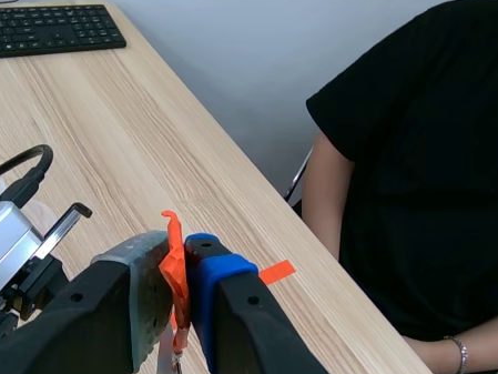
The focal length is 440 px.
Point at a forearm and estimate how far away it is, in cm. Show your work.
Location: (327, 178)
Edge pixels: (303, 192), (346, 198)
Size in the image = sqrt((346 - 303)^2 + (198 - 192)^2) = 43 px
Actual size: about 7.4 cm
Depth = focal length * actual size / size in the image = 440 * 7.4 / 43 = 75.7 cm
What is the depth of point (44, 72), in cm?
66.0
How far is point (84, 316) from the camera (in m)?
0.082
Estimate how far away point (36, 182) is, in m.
0.216
